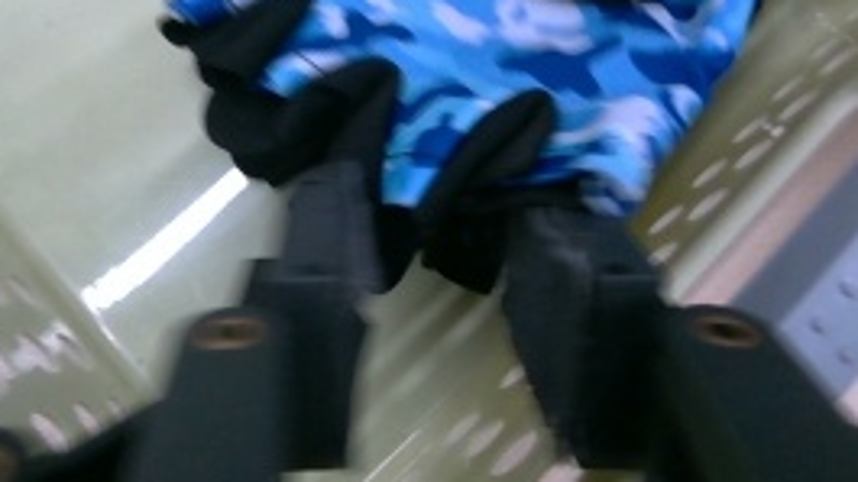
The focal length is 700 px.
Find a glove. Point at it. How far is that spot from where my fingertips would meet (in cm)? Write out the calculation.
Where the fingertips would meet: at (442, 208), depth ~ 11.2 cm
Glove: at (396, 63), depth ~ 12.3 cm
Forward = object depth - fingertip depth = 12.3 - 11.2 = 1.1 cm
Right of the fingertips ~ -0.7 cm
Down from the fingertips ~ -2.5 cm
Straight-line distance = sqrt(forward**2 + right**2 + down**2) = sqrt(1.1**2 + (-0.7)**2 + (-2.5)**2) = 2.8 cm
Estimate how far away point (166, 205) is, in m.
0.158
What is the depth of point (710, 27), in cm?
12.2
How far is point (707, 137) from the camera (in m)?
0.172
